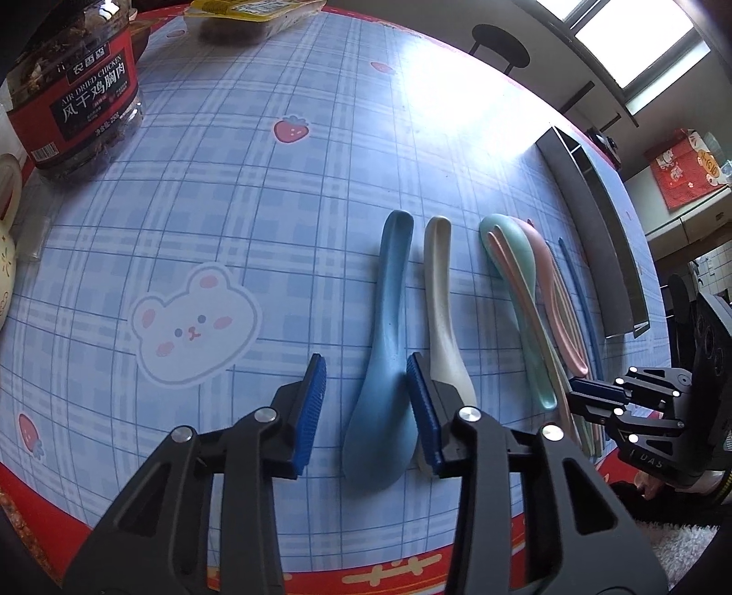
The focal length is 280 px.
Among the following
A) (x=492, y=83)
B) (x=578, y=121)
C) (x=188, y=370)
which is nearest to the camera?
(x=188, y=370)

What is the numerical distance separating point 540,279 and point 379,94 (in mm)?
212

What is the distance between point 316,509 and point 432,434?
85mm

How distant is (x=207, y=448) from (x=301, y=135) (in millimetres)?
185

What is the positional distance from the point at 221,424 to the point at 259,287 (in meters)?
0.07

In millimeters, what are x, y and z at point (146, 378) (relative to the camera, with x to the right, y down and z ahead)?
(-105, 40, 99)

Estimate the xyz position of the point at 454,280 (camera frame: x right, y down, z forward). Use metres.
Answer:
(0.055, -0.008, 0.171)

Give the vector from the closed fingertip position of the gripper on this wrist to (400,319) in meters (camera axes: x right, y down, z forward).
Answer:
(0.018, -0.021, 0.015)

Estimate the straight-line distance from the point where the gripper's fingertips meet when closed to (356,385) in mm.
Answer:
11

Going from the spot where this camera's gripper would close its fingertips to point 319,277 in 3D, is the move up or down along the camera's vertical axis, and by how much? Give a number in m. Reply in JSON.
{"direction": "up", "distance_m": 0.043}

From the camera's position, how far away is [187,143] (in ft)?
0.45

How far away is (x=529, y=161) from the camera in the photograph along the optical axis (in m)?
0.27

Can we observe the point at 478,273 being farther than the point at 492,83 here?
No

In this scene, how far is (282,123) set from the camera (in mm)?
166

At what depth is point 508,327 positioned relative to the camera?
0.579 ft

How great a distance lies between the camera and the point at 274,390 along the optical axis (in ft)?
0.39

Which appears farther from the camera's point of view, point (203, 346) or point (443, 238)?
point (443, 238)

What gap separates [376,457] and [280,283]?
0.10 metres

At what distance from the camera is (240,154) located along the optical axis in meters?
0.15

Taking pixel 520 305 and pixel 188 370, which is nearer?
pixel 188 370

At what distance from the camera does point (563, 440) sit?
0.188 feet

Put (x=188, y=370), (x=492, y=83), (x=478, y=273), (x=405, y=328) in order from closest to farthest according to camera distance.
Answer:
(x=188, y=370) → (x=405, y=328) → (x=478, y=273) → (x=492, y=83)

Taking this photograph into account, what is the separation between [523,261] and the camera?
17.0 centimetres

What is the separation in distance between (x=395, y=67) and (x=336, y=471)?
36.4 centimetres

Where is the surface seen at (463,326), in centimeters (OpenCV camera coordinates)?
(5.9, 2.0, 16.3)

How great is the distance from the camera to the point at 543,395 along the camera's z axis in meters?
0.16

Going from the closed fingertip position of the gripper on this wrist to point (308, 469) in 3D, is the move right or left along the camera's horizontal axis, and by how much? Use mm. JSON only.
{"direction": "left", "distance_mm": 27}
